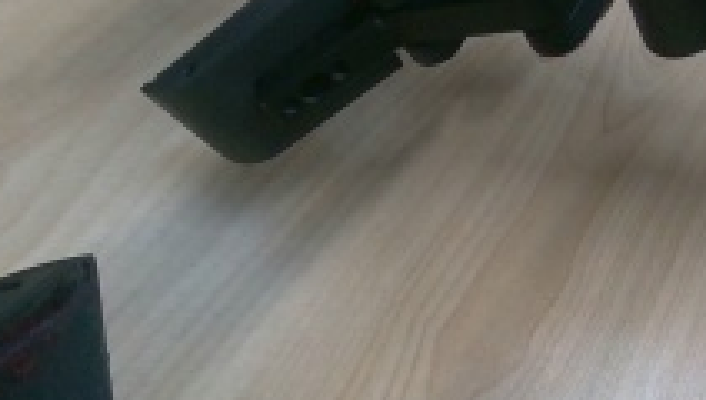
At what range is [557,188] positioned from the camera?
0.756ft

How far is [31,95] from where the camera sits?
0.220m

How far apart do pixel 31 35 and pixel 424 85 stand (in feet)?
0.412

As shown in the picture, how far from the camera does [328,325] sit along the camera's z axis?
0.619 feet

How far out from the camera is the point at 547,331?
0.647 feet

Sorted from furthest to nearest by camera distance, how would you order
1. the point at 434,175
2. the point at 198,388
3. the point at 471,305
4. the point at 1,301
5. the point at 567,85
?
the point at 567,85 → the point at 434,175 → the point at 471,305 → the point at 198,388 → the point at 1,301

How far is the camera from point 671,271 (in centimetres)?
21.7

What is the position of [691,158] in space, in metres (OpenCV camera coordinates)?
(0.118, -0.014, 0.248)

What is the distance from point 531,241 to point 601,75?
0.087 metres

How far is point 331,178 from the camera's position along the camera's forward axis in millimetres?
218

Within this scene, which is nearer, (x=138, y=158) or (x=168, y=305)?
(x=168, y=305)

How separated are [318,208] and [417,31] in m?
0.098

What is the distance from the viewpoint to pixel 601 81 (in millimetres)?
266

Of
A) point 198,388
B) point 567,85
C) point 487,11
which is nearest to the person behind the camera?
point 487,11

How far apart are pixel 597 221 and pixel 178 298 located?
12.9 centimetres

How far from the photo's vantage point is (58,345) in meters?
0.073

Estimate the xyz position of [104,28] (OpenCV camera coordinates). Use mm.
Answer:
(-79, -54, 241)

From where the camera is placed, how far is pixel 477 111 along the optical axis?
246 millimetres

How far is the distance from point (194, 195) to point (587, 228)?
11.9 centimetres

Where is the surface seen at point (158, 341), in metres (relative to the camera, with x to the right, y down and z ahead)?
(-0.048, 0.035, 0.179)

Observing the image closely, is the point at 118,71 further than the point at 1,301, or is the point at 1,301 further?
the point at 118,71

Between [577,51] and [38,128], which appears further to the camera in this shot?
[577,51]

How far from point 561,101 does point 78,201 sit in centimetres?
16.2
